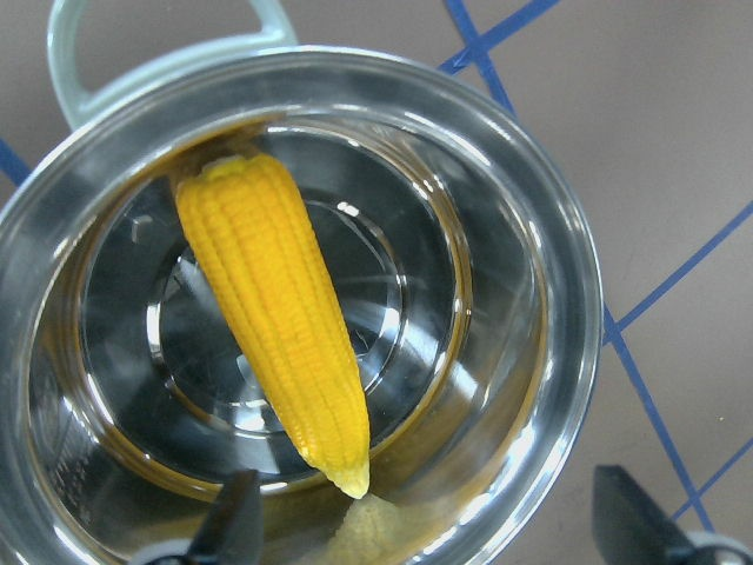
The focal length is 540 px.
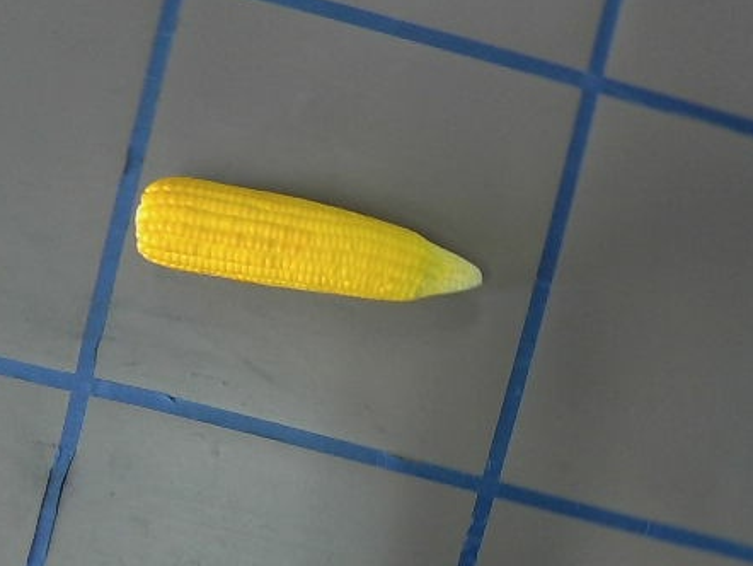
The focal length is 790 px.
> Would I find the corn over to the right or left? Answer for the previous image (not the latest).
left
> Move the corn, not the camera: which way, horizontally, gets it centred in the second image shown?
right
